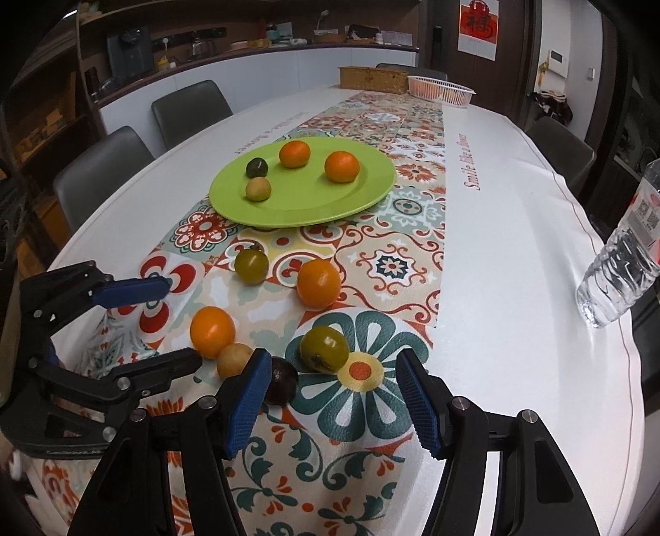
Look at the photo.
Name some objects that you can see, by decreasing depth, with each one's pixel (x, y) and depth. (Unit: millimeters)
- gray chair: [180, 114], 741 mm
- brown wicker basket: [384, 80], 706 mm
- white plastic basket: [429, 89], 641 mm
- orange fruit: [295, 153], 285 mm
- dark round fruit: [258, 167], 281 mm
- green plate: [303, 196], 263 mm
- orange fruit: [340, 166], 257 mm
- light brown round fruit: [258, 189], 244 mm
- green tomato: [251, 266], 182 mm
- orange fruit: [319, 284], 166 mm
- orange fruit: [212, 329], 144 mm
- green tomato: [324, 349], 137 mm
- light brown round fruit: [232, 359], 133 mm
- dark round fruit: [282, 389], 129 mm

